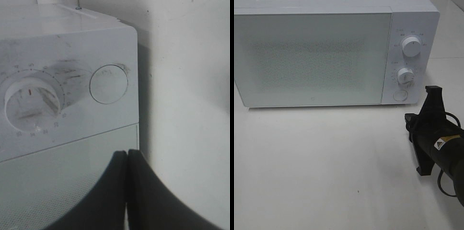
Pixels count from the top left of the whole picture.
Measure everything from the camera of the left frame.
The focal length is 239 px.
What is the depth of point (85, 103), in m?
0.204
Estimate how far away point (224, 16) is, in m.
0.136
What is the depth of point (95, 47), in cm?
18.9
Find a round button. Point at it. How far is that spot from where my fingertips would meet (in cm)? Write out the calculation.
Where the fingertips would meet: pixel (126, 167), depth ≈ 12.0 cm
Round button: pixel (109, 85), depth ≈ 20.6 cm
Forward = object depth − fingertip depth = 20.6 − 12.0 = 8.6 cm
Right of the fingertips ≈ -1.4 cm
Down from the fingertips ≈ -4.9 cm
Total distance = √(forward² + right² + down²) = √(8.6² + (-1.4)² + (-4.9)²) = 10.0 cm
